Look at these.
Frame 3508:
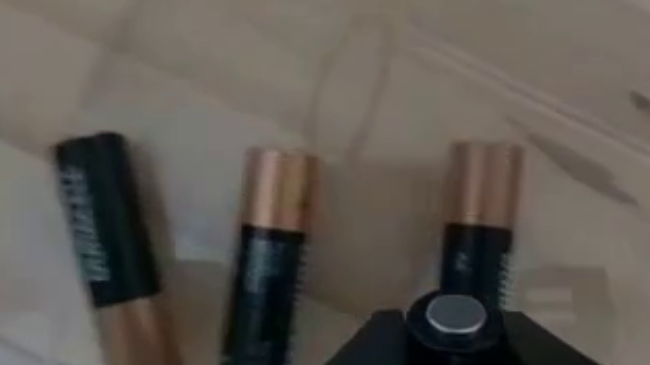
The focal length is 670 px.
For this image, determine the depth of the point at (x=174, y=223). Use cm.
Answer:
14.3 centimetres
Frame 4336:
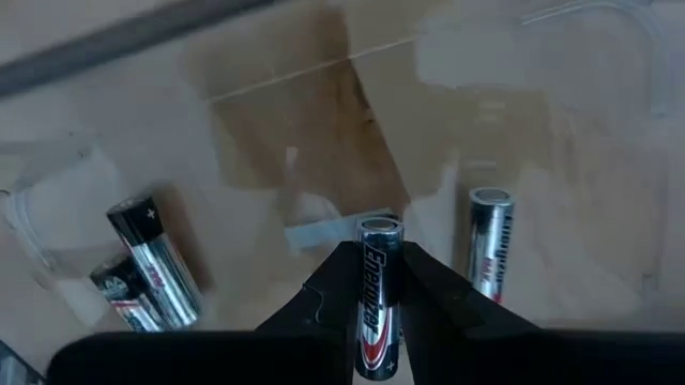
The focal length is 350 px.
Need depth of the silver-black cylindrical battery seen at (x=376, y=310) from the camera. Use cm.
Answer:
9.3 centimetres
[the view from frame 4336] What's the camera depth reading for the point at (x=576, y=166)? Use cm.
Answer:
11.2 centimetres
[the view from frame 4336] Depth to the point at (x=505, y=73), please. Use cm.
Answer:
10.2 centimetres
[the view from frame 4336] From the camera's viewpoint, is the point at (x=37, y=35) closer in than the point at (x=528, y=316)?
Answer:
yes
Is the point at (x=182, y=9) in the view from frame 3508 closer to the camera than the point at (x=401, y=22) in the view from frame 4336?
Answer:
no
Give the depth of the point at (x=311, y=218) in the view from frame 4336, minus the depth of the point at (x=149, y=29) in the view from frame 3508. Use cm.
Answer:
-2.1 centimetres
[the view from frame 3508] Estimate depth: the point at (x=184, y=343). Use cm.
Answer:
14.0 centimetres
